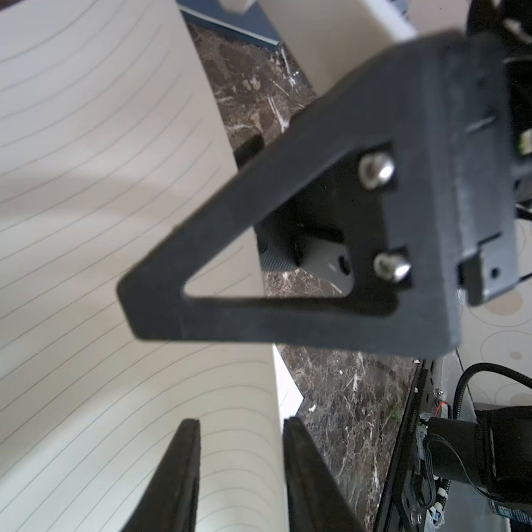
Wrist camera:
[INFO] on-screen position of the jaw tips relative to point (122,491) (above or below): Above
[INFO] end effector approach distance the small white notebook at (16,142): 77 millimetres
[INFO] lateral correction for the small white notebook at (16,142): Left
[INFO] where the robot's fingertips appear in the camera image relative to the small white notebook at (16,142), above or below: Below
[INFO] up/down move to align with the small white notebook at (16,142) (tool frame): 71 millimetres up
